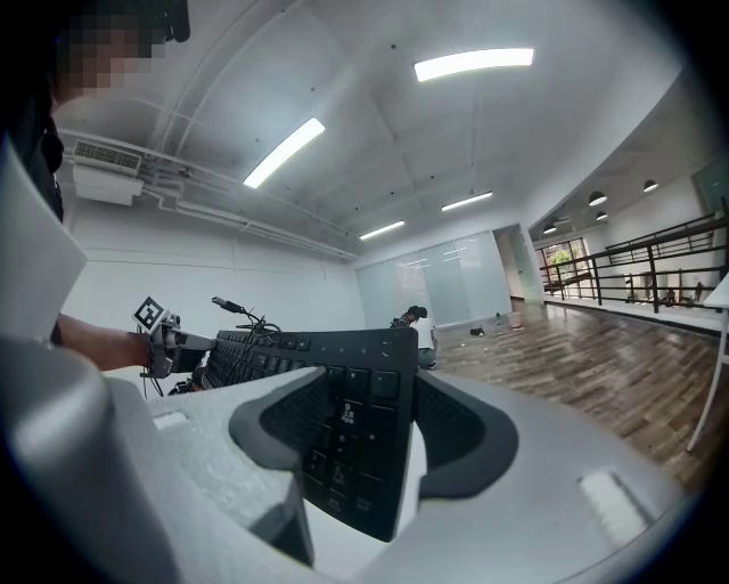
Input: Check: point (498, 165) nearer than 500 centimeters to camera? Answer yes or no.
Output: Yes
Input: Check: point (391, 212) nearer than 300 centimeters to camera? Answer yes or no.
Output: No
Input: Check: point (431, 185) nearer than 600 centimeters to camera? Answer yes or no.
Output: Yes
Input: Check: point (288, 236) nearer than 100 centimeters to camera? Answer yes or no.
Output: No
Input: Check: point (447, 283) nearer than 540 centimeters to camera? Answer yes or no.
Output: Yes
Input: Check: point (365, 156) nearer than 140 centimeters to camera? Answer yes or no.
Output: No
